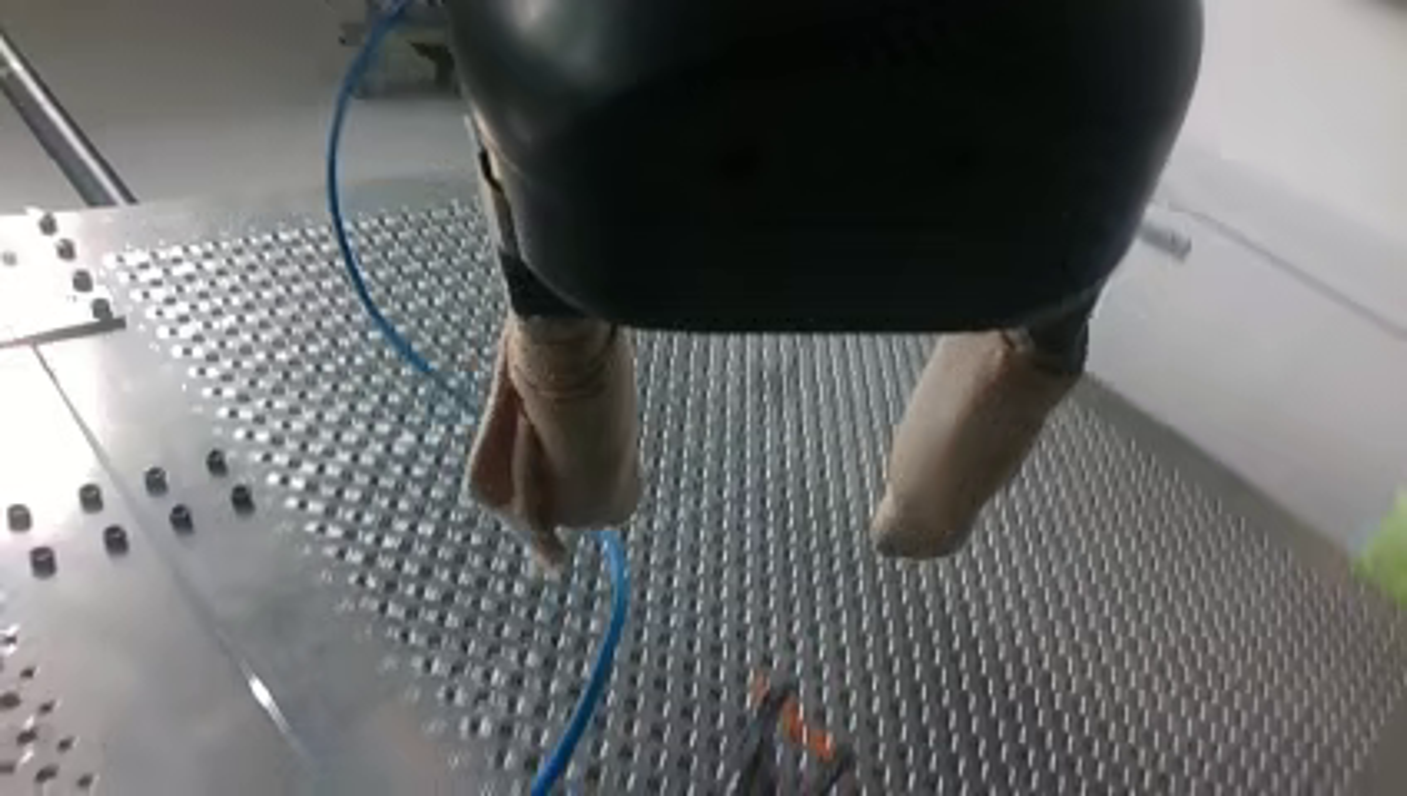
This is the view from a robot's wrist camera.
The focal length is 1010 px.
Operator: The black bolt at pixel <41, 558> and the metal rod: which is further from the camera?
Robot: metal rod
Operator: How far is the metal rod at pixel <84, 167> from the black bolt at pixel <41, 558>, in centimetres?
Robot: 41.8
